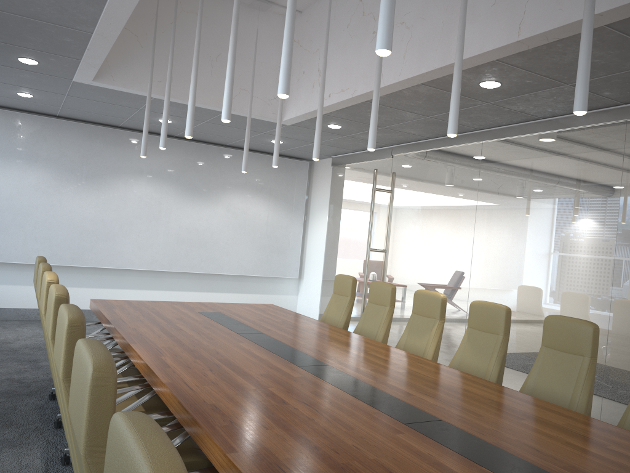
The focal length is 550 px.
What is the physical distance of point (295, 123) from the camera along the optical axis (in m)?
8.09

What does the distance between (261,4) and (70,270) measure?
5633mm

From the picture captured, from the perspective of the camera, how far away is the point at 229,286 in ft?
36.2

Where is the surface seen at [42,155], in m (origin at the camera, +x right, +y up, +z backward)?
(-4.56, 1.35, -9.12)

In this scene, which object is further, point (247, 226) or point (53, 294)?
point (247, 226)

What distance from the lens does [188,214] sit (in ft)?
34.0

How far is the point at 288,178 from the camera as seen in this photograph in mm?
11336

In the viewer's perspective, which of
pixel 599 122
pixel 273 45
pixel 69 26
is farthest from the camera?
pixel 273 45

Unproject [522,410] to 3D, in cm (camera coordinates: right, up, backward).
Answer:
(126, -105, -330)

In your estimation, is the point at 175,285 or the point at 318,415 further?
the point at 175,285

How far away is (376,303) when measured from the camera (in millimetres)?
6223

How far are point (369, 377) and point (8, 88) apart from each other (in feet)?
21.9

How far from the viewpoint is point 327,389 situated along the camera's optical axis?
337 centimetres

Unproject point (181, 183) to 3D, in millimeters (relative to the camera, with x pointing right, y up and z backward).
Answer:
(-2507, 1002, -10268)

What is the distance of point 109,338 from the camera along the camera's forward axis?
506 cm

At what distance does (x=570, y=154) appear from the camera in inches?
245

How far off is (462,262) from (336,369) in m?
4.13

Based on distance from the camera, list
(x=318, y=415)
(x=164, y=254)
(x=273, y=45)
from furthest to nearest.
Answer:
(x=164, y=254) > (x=273, y=45) > (x=318, y=415)

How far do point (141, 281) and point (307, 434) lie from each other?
8.27 metres

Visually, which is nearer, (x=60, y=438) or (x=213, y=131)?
(x=60, y=438)

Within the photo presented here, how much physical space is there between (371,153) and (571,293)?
460cm

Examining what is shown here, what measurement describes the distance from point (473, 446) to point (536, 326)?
4.23 metres

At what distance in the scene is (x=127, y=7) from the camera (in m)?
4.30
